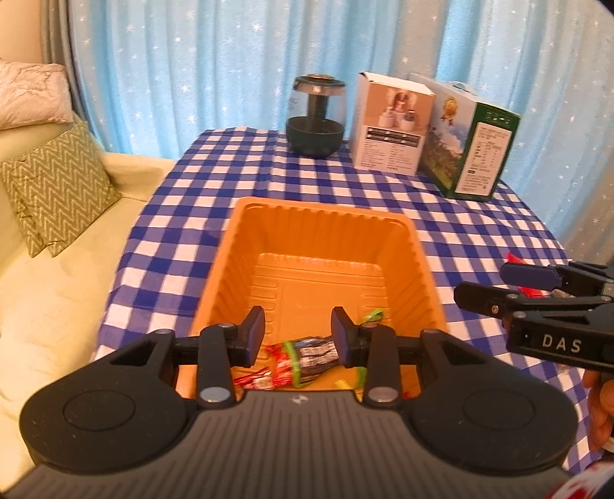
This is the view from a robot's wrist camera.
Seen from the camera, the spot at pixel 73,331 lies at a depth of 22.1 inches.
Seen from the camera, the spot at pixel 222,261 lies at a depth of 10.1 inches.
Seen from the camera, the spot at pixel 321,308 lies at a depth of 12.0 inches.
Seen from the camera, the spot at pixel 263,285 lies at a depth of 12.6 inches.
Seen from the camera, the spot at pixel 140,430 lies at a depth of 1.7 inches.
